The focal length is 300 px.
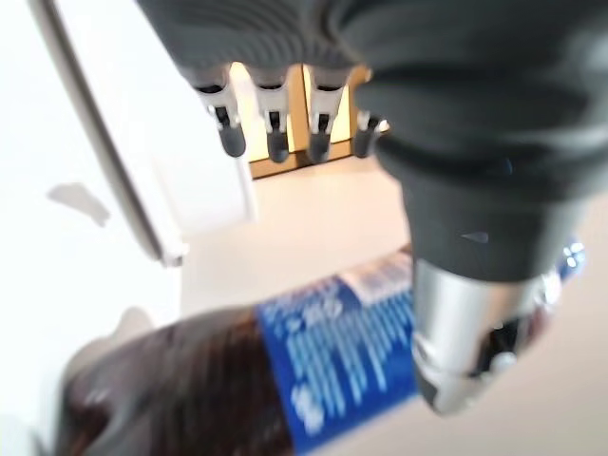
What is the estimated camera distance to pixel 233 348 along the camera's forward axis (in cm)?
12.8

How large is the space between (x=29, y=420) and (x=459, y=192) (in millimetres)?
150

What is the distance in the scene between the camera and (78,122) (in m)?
0.19

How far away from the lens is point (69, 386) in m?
0.12

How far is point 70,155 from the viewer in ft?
0.56

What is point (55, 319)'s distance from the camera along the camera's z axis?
12.6 centimetres

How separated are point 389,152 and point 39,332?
0.14 metres

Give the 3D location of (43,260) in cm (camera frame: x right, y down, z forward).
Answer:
(-11.4, 0.7, 12.6)

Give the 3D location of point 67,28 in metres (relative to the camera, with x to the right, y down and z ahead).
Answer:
(-0.155, -0.139, 0.187)

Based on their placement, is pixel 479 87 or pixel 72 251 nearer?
pixel 479 87

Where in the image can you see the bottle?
(284, 380)

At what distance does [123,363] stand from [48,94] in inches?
5.87

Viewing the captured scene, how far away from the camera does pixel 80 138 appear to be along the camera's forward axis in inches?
7.36

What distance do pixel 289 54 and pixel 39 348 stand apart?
137mm

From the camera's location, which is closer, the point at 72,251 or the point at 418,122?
the point at 418,122

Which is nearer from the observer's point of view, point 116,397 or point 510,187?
point 510,187

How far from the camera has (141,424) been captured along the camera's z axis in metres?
0.11

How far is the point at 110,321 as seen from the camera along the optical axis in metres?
0.17
